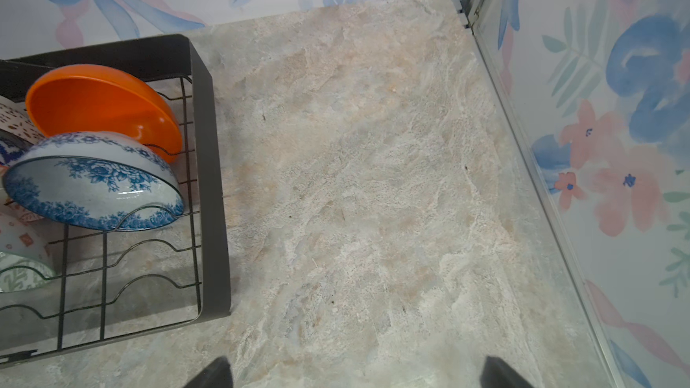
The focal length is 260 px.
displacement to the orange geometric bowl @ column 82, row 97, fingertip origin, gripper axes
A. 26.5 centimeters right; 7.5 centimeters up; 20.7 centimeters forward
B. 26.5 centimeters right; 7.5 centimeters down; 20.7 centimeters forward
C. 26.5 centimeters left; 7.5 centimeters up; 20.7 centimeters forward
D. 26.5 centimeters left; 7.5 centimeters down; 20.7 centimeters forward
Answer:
C.
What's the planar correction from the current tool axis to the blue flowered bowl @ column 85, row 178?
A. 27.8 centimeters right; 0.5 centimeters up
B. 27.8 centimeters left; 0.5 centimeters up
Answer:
B.
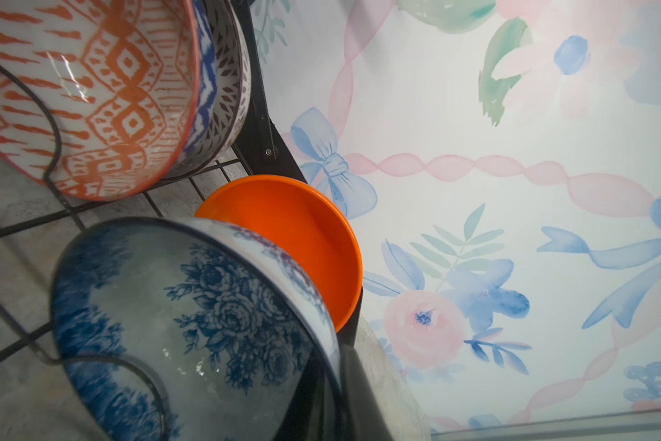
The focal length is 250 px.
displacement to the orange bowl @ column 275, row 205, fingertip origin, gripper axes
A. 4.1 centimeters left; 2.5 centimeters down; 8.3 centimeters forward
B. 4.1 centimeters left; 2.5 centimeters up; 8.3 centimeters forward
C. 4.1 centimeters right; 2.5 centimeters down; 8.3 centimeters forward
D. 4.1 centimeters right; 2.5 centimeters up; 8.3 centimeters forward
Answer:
B.
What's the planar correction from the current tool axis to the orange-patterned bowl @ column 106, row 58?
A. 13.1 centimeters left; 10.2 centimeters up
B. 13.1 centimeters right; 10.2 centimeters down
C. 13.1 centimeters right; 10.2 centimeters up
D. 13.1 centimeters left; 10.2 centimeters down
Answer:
A.
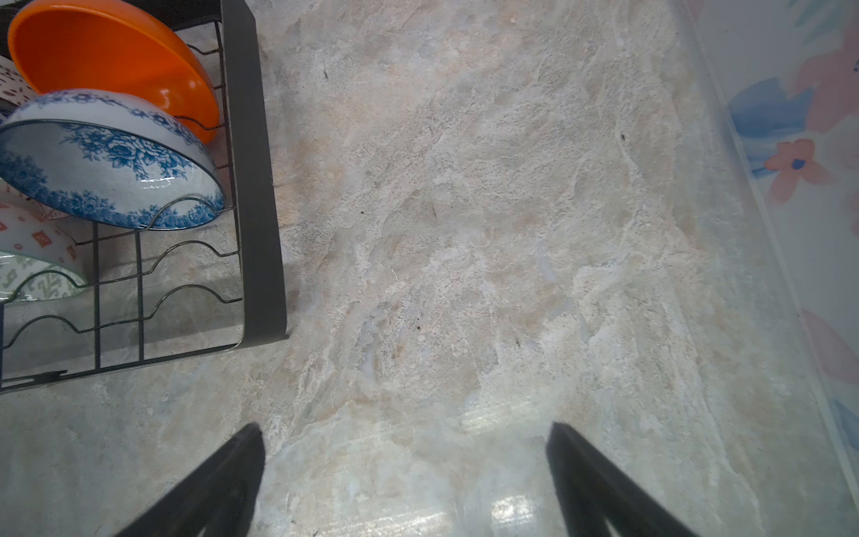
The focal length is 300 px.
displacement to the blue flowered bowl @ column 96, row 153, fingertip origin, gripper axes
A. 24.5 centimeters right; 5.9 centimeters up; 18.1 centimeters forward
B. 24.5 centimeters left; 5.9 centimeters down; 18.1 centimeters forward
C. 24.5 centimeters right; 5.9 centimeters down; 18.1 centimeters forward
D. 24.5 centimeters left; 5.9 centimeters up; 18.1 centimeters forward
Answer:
D.
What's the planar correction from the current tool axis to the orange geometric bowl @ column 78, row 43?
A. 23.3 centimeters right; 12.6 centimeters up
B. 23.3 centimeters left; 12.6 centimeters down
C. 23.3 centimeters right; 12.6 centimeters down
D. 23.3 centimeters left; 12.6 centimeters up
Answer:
D.
